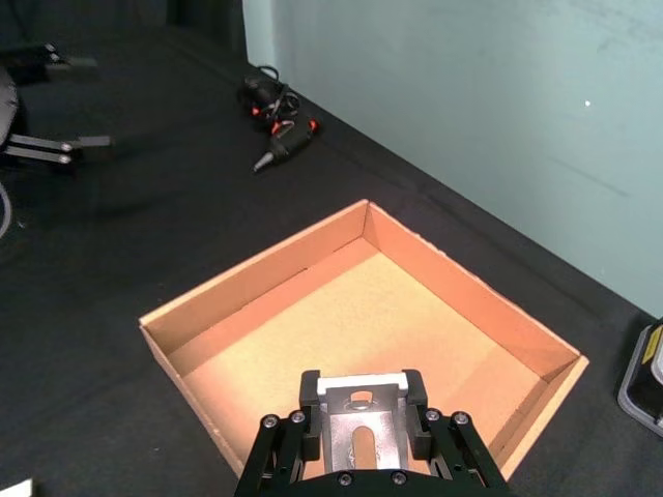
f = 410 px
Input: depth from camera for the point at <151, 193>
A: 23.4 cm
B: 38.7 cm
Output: B
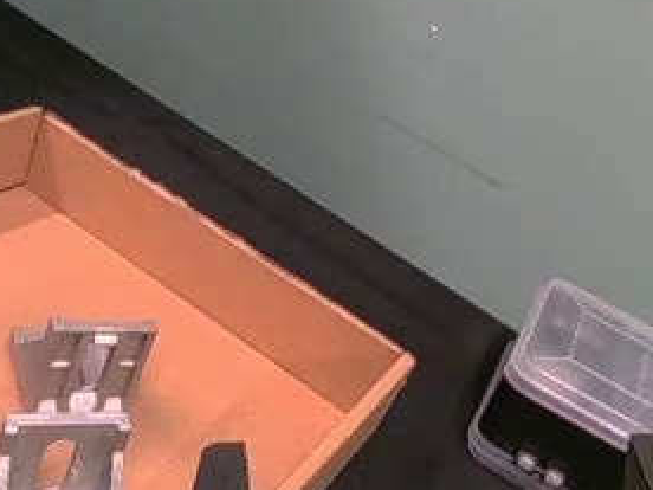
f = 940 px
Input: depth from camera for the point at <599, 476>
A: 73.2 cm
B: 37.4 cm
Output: B
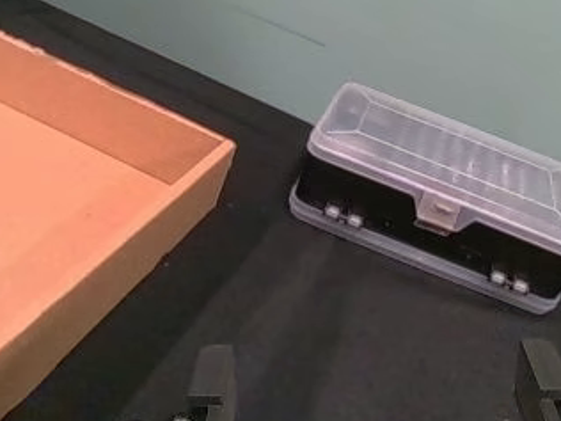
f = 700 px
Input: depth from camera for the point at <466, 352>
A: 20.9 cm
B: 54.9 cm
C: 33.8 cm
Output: C
